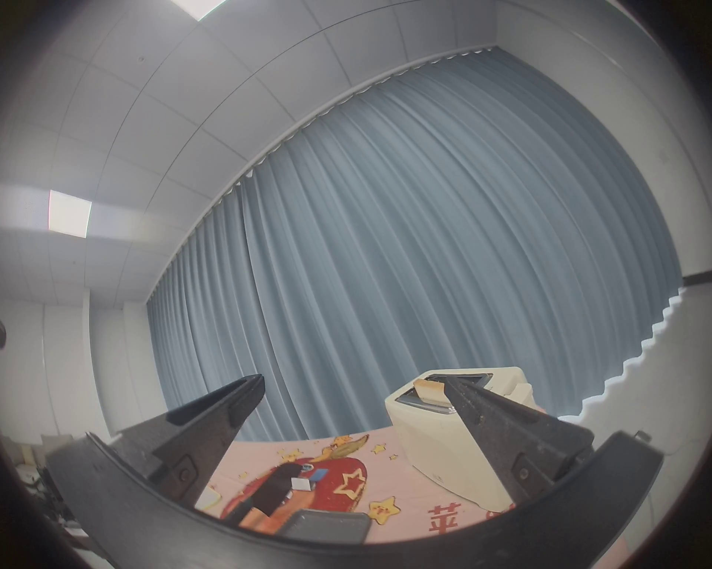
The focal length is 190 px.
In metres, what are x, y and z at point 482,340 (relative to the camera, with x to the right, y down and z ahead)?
(0.638, 0.284, 0.846)

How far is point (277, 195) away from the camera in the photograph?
140.7 centimetres

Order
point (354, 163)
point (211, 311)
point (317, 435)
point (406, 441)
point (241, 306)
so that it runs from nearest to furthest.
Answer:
point (406, 441)
point (317, 435)
point (354, 163)
point (241, 306)
point (211, 311)

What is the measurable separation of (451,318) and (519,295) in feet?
1.243

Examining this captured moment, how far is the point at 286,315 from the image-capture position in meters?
1.274

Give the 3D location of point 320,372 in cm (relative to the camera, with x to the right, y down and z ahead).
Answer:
(-22.1, 55.0, 112.4)

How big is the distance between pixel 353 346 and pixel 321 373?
293 millimetres

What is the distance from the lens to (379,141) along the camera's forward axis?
1.147m

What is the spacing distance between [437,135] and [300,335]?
62.14 inches

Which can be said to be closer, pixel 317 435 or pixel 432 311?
pixel 432 311

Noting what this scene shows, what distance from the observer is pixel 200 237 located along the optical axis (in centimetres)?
181.9

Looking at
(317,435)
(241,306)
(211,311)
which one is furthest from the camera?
(211,311)

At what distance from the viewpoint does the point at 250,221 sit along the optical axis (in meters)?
1.473

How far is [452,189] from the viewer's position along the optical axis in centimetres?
95.6

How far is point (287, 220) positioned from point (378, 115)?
107.9cm

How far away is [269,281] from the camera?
1.324 metres

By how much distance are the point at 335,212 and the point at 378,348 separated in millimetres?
879

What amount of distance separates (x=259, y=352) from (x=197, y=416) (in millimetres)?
1466

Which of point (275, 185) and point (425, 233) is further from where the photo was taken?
point (275, 185)

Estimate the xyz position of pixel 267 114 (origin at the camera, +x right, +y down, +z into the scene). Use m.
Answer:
(-0.765, -1.472, 1.236)

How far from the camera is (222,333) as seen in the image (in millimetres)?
1477

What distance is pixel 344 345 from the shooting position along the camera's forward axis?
3.546 ft
